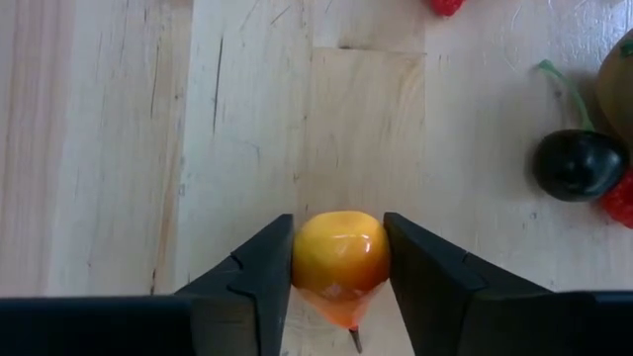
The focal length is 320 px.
- Would a ruler show the small yellow-orange fruit as wider than 1 cm?
= yes
- What's the camera depth reading for the small yellow-orange fruit? Measure in centimetres. No need to be exact. Digits only.
= 9
- Estimate the distance from the camera to the black cherry. Measure in centimetres. No need to be exact. Digits only.
= 10
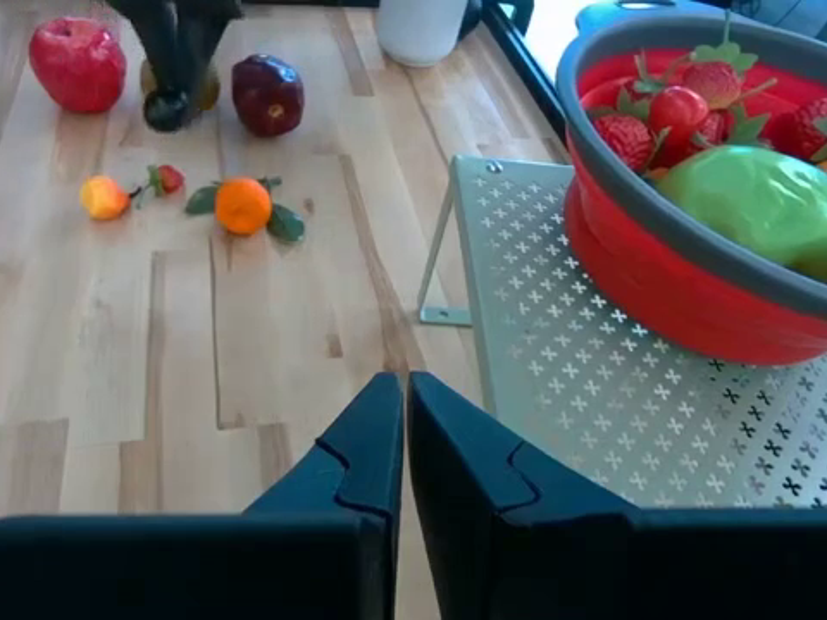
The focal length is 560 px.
- Would a ruler show the dark red fruit as wider than 3 cm?
= yes
- What's the camera depth reading for the dark red fruit? Measure in centimetres. No need to be exact. Digits only.
= 49
